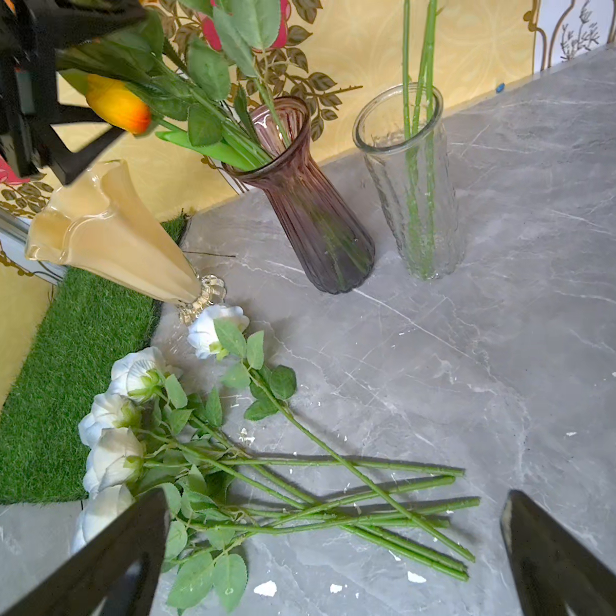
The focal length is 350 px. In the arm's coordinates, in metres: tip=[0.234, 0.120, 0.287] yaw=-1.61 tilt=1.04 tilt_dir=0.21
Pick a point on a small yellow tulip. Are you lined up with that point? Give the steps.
Small yellow tulip: at (118, 108)
Spot straight below the gripper: (447, 523)
Offset right in the image ≈ -0.157 m
Offset up in the image ≈ 0.237 m
Image right, in the arm's axes = (cos(yaw), sin(yaw)) = (cos(-1.61), sin(-1.61)) = (-0.039, -0.999)
Image up, in the arm's axes = (-sin(yaw), cos(yaw)) = (0.999, -0.039)
Move = offset right · image right + offset up · image up = -0.157 · (-0.039, -0.999) + 0.237 · (0.999, -0.039) = (0.243, 0.148) m
Target = tip + move = (0.234, 0.120) + (0.243, 0.148) = (0.477, 0.268) m
Distance to move = √(0.243² + 0.148²) = 0.285 m
Lined up (within 0.02 m)? 0.285 ≥ 0.02, so no
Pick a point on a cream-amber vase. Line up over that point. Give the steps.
Cream-amber vase: at (108, 235)
Spot straight below the gripper: (447, 523)
Offset right in the image ≈ -0.305 m
Offset up in the image ≈ 0.256 m
Image right, in the arm's axes = (cos(yaw), sin(yaw)) = (cos(-1.61), sin(-1.61)) = (-0.039, -0.999)
Image up, in the arm's axes = (-sin(yaw), cos(yaw)) = (0.999, -0.039)
Move = offset right · image right + offset up · image up = -0.305 · (-0.039, -0.999) + 0.256 · (0.999, -0.039) = (0.268, 0.295) m
Target = tip + move = (0.234, 0.120) + (0.268, 0.295) = (0.502, 0.415) m
Distance to move = √(0.268² + 0.295²) = 0.399 m
Lined up before the move (within 0.02 m)? 0.399 ≥ 0.02, so no
